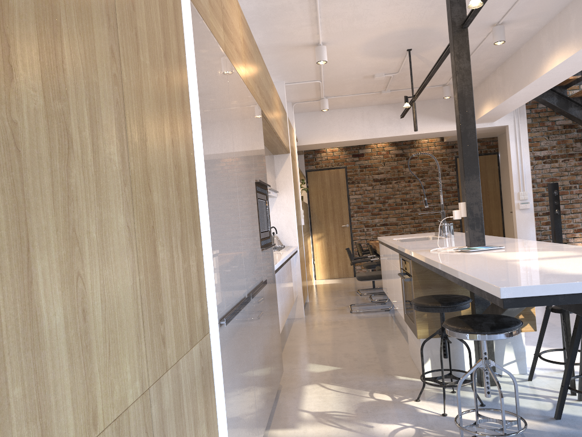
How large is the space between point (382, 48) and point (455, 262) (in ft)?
11.1

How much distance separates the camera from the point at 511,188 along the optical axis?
7.81m

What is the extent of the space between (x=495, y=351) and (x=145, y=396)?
2.96 metres

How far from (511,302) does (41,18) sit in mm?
1480

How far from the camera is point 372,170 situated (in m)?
9.64

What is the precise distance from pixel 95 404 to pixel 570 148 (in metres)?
8.32

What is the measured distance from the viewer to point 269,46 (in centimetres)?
485

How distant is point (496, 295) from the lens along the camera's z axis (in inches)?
64.6

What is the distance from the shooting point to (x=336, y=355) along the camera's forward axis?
431cm

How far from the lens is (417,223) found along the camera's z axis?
9.59 meters

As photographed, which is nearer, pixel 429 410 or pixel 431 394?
pixel 429 410

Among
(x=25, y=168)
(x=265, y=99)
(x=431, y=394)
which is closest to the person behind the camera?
(x=25, y=168)

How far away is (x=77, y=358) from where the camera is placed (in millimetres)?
827

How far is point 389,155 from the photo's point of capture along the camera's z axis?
9611mm

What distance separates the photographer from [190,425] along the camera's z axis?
1385 mm

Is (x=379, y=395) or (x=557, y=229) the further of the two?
(x=557, y=229)

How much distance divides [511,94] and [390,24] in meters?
2.22

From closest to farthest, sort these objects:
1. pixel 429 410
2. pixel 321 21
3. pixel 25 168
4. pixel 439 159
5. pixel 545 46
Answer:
pixel 25 168
pixel 429 410
pixel 321 21
pixel 545 46
pixel 439 159

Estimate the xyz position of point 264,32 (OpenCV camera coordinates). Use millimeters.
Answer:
(-240, -1721, 4487)

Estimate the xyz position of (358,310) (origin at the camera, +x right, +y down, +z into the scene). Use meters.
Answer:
(0.84, 1.05, 6.27)

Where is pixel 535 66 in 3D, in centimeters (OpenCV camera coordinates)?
(253, -165, 523)

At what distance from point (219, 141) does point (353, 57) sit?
375 centimetres

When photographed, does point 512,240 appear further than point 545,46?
No
